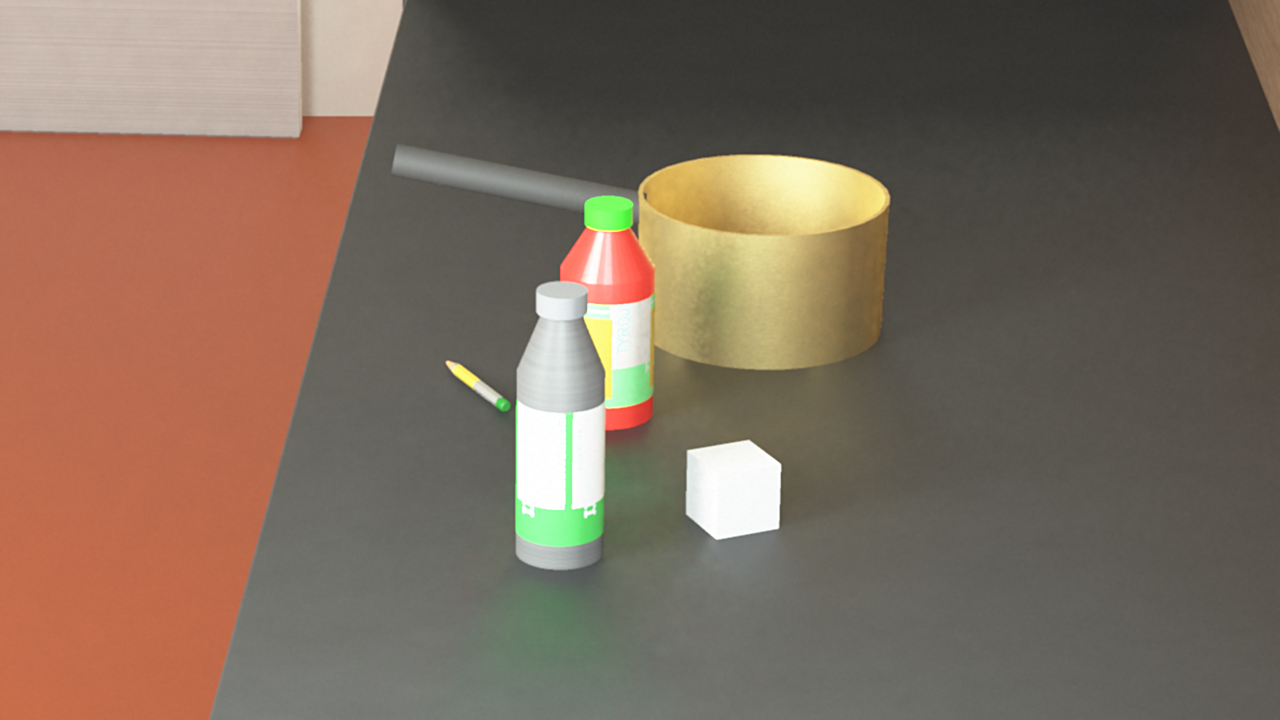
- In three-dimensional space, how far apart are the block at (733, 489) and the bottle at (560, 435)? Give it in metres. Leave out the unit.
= 0.13
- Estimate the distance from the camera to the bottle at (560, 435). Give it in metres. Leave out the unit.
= 2.42
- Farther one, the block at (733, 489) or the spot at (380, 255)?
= spot at (380, 255)
